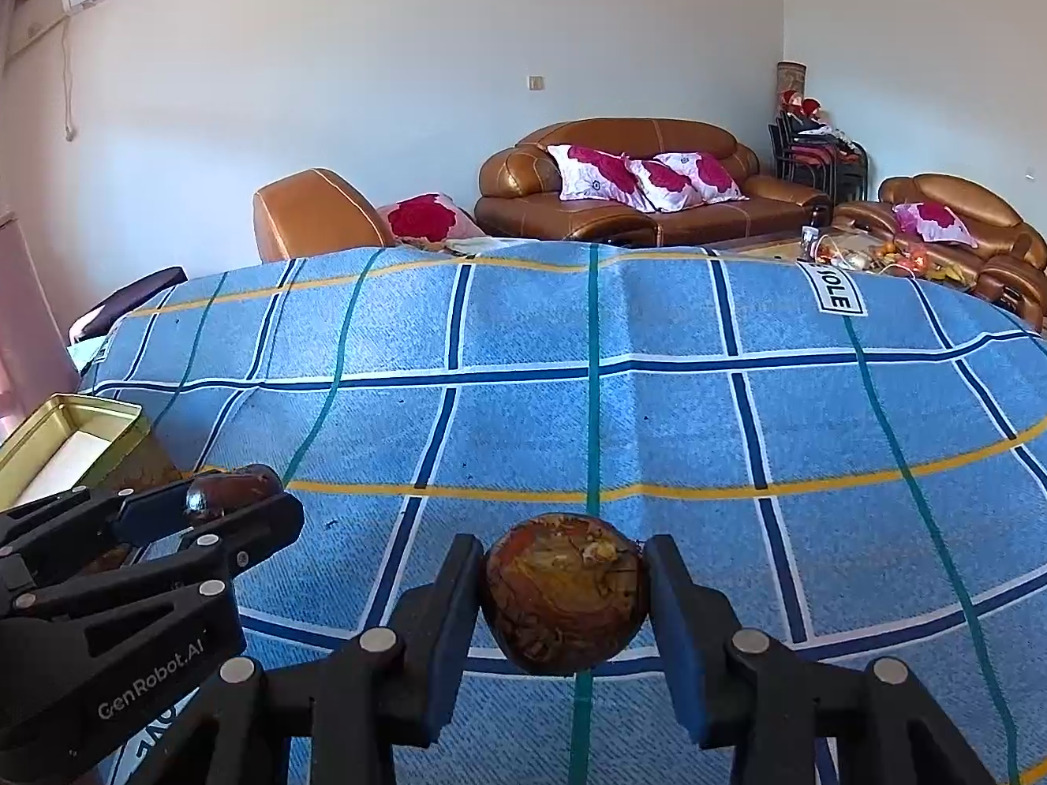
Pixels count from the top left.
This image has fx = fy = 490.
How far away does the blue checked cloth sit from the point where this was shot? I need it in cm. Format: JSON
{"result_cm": 18.7}
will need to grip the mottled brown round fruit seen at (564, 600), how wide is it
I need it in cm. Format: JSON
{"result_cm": 3.8}
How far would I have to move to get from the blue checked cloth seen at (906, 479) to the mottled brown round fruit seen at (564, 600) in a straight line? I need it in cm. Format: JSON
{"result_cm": 18.7}
